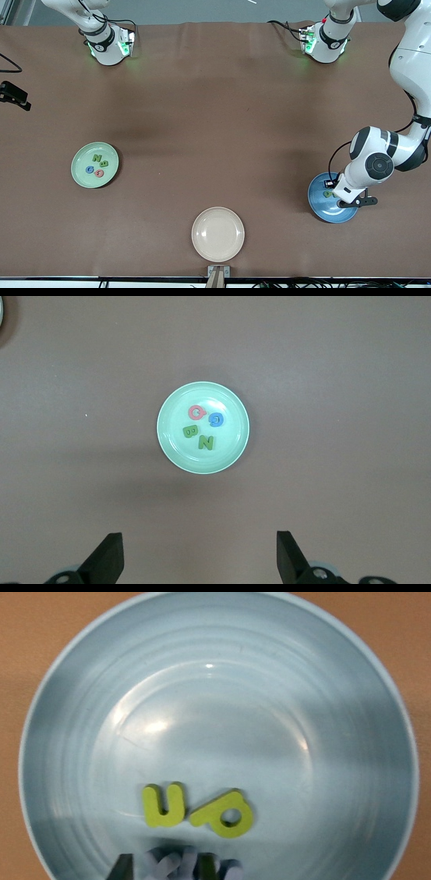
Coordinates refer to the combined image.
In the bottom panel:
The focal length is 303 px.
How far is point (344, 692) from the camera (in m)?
0.147
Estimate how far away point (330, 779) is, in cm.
16.3
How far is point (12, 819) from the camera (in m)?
0.198
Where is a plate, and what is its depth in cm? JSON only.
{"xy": [221, 680], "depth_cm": 16.2}
